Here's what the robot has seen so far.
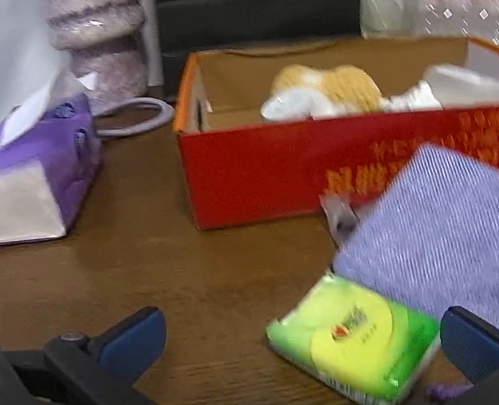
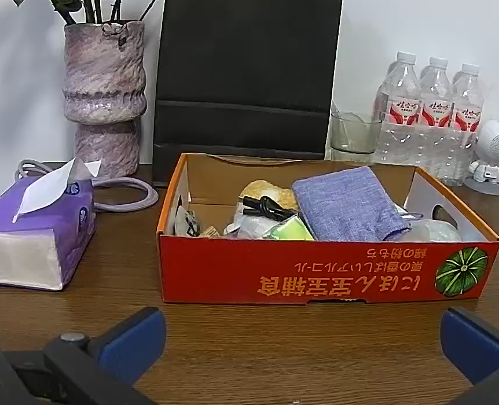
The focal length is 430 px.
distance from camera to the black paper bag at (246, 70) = 59 cm
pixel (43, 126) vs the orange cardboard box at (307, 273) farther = pixel (43, 126)
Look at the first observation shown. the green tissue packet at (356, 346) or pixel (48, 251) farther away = pixel (48, 251)
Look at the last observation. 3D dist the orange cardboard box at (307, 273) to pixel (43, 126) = 59 cm
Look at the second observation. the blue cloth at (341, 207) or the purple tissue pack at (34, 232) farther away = the blue cloth
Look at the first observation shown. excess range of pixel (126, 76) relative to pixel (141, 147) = 11 cm
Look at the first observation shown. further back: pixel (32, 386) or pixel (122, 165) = pixel (122, 165)
